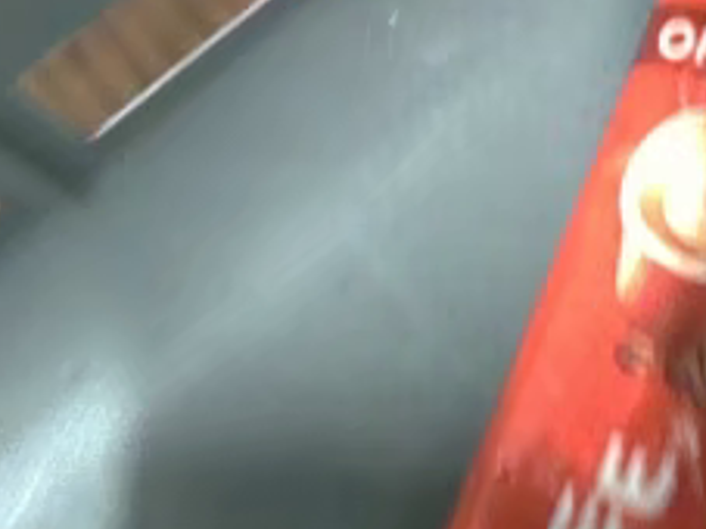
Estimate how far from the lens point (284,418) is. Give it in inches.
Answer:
4 inches
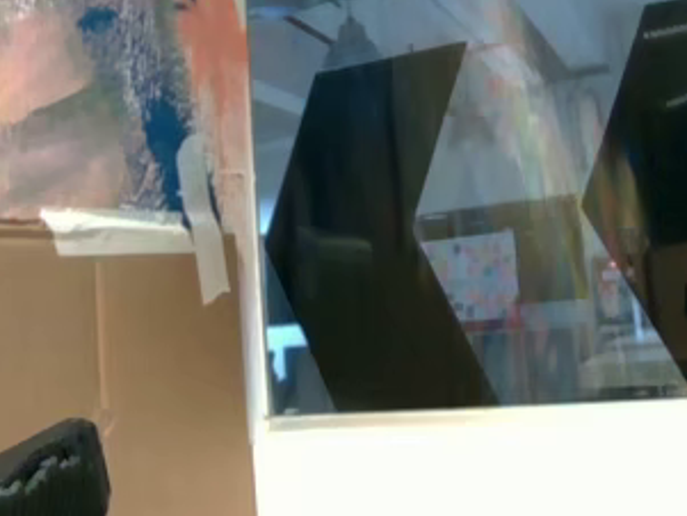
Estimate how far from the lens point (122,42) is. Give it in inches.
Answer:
32 inches
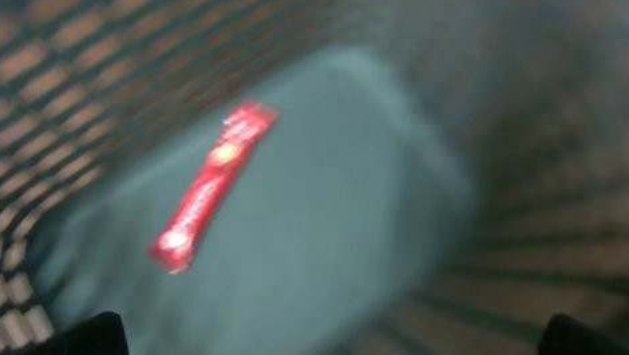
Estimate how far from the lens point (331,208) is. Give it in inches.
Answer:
15 inches
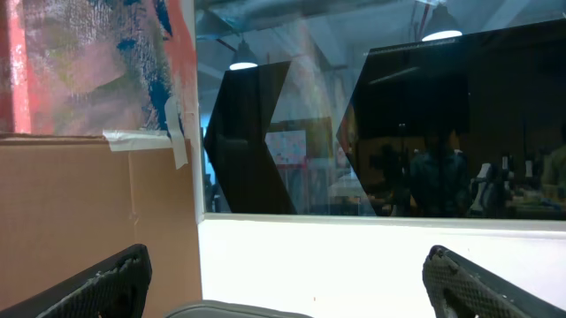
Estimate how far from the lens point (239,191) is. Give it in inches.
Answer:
34 inches
